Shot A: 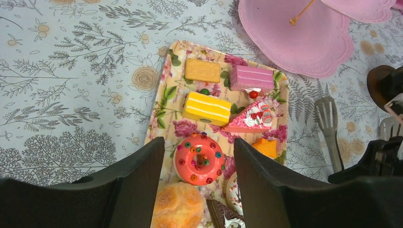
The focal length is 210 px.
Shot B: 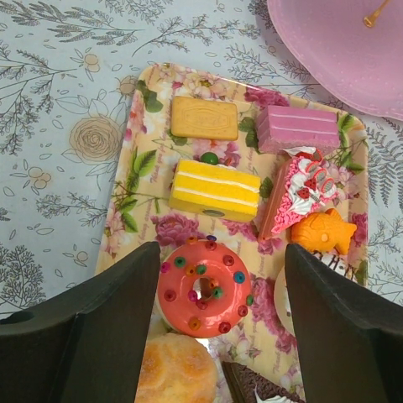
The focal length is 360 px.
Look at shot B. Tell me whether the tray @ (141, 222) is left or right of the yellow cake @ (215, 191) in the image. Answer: Left.
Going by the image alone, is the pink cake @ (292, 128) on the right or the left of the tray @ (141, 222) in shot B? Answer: Right.
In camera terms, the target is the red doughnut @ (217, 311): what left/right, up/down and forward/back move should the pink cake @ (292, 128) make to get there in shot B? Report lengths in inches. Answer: Left: 2.4 in, down: 5.3 in and back: 2.3 in.
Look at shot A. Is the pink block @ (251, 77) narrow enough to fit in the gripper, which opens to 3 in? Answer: Yep.
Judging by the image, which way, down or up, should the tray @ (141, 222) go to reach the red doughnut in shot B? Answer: Down.
